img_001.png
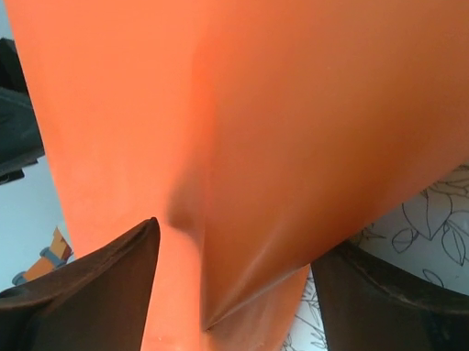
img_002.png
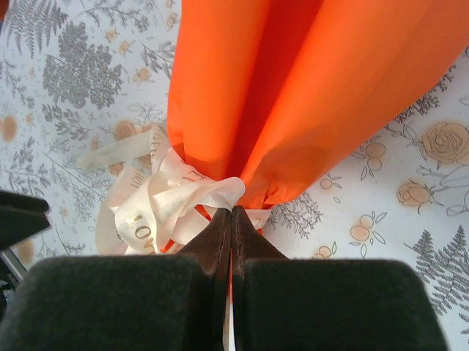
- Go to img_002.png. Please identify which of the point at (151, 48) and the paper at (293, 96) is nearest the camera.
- The paper at (293, 96).
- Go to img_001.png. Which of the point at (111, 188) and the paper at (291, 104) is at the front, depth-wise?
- The paper at (291, 104).
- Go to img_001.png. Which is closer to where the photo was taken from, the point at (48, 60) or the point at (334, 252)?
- The point at (334, 252).
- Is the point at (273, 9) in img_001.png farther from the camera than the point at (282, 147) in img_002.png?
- No.
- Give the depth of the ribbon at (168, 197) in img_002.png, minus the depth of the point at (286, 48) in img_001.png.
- 6.4 cm.
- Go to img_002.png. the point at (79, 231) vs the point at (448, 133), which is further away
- The point at (79, 231).
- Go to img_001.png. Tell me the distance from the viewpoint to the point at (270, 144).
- Roughly 10.4 cm.
